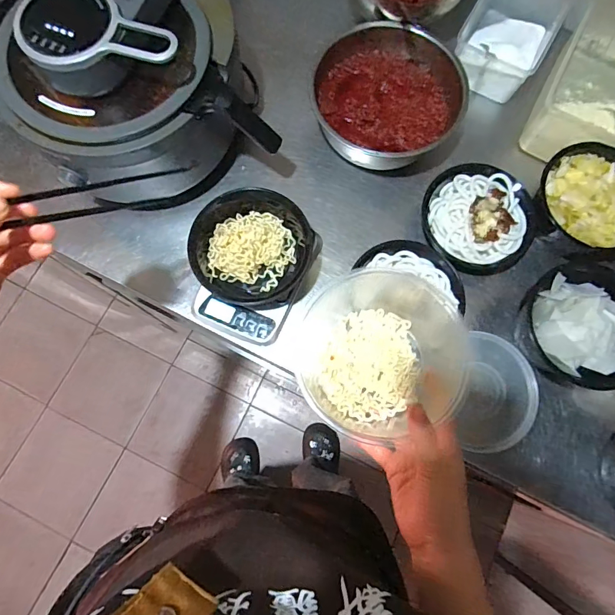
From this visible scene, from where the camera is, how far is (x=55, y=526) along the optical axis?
129.7 centimetres

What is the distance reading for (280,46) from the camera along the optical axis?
29.03 inches

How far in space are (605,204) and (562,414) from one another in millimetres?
319

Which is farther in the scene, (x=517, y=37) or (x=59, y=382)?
(x=59, y=382)

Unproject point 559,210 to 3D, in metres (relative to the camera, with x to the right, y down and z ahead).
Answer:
(0.366, -0.140, 0.592)

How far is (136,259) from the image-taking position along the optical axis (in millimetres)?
1475

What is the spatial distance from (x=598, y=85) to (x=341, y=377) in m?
0.743

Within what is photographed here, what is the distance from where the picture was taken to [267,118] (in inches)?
28.07

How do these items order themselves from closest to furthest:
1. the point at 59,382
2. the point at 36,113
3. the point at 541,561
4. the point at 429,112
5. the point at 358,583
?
the point at 358,583 < the point at 36,113 < the point at 429,112 < the point at 541,561 < the point at 59,382

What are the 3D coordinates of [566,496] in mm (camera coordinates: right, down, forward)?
(375, 274, 591)

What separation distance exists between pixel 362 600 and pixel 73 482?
1.409 metres

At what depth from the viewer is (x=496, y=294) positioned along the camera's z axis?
653 millimetres

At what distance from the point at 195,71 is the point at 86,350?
118.3 centimetres

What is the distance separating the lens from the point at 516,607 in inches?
52.58

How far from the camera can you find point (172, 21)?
21.11 inches

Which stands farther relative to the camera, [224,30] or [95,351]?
[95,351]

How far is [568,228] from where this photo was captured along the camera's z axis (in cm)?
57.9

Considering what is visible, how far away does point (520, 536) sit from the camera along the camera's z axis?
92.6 cm

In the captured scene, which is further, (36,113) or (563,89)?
(563,89)

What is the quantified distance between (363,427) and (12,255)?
36.5cm

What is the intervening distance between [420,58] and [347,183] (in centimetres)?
24.3

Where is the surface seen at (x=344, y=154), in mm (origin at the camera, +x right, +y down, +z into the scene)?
(63, -257, 688)

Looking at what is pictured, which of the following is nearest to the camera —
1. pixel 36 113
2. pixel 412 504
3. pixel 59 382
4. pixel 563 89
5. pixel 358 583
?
pixel 358 583
